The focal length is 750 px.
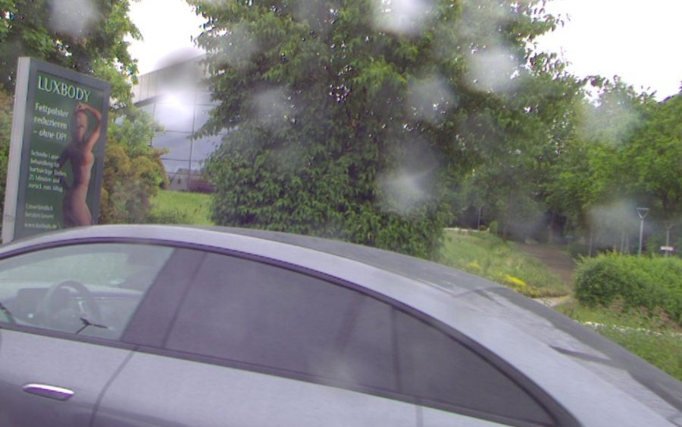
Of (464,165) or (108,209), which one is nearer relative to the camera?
(464,165)

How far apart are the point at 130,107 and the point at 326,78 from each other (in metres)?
16.5

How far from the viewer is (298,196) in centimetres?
736

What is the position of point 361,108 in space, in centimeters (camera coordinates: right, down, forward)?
(17, -96, 726)

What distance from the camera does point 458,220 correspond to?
28.1 ft

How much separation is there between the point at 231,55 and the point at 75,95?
1.91m

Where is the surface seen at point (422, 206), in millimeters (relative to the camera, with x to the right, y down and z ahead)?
(814, -68, 8061)

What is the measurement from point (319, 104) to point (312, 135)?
0.36 meters

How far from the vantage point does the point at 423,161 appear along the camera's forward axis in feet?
26.7

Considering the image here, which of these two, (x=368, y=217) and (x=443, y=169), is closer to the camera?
(x=368, y=217)

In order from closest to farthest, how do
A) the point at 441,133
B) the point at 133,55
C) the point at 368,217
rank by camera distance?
the point at 368,217 → the point at 441,133 → the point at 133,55

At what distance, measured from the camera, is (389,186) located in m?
7.82

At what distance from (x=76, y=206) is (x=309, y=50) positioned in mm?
3551

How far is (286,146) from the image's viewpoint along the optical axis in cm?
746

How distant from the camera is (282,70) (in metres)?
6.56

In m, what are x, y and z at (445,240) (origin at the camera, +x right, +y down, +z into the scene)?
(1.10, 0.29, 8.48)

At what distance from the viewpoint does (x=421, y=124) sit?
8050 millimetres

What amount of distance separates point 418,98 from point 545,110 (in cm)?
131

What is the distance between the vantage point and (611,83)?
768 cm

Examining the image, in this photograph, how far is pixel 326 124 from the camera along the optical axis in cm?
745

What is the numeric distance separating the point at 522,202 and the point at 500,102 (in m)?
77.3

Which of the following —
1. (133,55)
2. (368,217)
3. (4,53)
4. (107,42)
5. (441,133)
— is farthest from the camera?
(133,55)

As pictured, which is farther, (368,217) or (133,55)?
(133,55)
